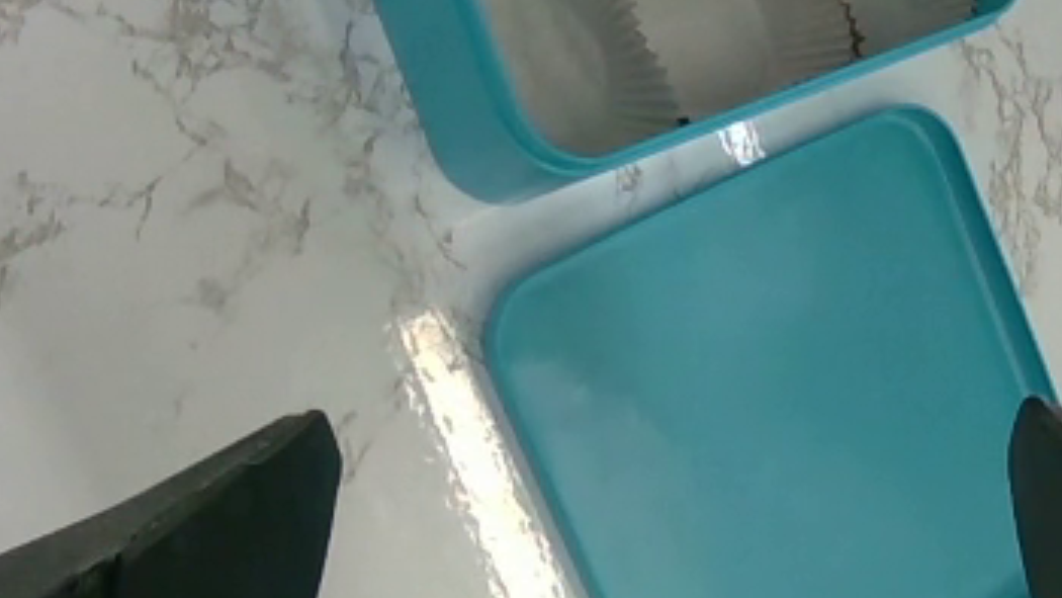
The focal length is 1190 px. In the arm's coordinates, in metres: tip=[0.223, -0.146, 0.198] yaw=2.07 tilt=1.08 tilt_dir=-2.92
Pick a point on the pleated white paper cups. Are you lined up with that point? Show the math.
Pleated white paper cups: at (708, 7)
Going straight down, the gripper lands at: (348, 441)
Gap right in the image ≈ 0.107 m
Gap up in the image ≈ 0.135 m
Image right, in the arm's axes = (cos(yaw), sin(yaw)) = (cos(2.07), sin(2.07)) = (-0.479, 0.878)
Image up, in the arm's axes = (-sin(yaw), cos(yaw)) = (-0.878, -0.479)
Move = gap right * image right + gap up * image up = 0.107 * (-0.479, 0.878) + 0.135 * (-0.878, -0.479) = (-0.170, 0.029) m
New position = tip + move = (0.223, -0.146) + (-0.170, 0.029) = (0.053, -0.117) m
Distance to move = sqrt((-0.170)^2 + 0.029^2) = 0.172 m
Lined up (within 0.02 m)? 0.172 >= 0.02, so no
